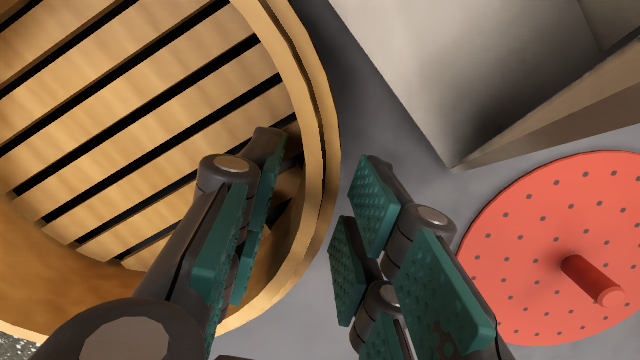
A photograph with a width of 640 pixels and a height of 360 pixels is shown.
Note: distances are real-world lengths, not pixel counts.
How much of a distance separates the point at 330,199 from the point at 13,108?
14.0 cm

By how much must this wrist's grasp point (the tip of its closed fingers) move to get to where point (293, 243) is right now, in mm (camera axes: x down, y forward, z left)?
(9, -11, 5)

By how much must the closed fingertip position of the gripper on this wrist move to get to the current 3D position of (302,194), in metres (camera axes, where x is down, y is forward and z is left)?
(-0.008, 0.000, 0.003)

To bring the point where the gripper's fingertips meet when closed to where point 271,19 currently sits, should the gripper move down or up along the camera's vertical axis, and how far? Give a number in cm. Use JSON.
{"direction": "up", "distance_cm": 5.9}

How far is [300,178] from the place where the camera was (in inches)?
6.14

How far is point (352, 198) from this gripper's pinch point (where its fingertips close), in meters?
0.020

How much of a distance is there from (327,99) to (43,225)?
16.0 centimetres

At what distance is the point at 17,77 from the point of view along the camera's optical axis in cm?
14.8

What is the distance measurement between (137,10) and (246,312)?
0.408 ft

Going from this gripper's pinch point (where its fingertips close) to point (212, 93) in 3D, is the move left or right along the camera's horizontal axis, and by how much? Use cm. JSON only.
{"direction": "left", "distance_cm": 4.2}

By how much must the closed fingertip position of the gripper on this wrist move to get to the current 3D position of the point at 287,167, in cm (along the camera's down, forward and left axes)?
(-2.0, 3.0, 1.2)

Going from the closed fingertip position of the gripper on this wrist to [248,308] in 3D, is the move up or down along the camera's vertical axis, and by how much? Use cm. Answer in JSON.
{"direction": "down", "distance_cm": 3.6}

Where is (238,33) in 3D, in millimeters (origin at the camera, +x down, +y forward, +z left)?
(-58, 131, 32)

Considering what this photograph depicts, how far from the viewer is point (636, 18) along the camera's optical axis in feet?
0.401

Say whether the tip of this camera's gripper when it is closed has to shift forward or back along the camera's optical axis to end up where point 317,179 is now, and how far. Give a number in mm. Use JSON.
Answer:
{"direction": "back", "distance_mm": 21}

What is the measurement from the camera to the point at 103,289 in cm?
15.7

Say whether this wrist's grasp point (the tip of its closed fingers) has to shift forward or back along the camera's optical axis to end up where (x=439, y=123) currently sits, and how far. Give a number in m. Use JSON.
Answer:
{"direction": "forward", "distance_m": 0.032}

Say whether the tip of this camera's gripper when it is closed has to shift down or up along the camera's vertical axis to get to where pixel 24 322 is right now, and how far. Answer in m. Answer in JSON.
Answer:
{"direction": "down", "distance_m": 0.043}

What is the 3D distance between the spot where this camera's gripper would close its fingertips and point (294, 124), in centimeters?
4.3

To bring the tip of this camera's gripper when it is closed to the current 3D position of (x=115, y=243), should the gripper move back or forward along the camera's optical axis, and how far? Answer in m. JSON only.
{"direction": "forward", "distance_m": 0.038}
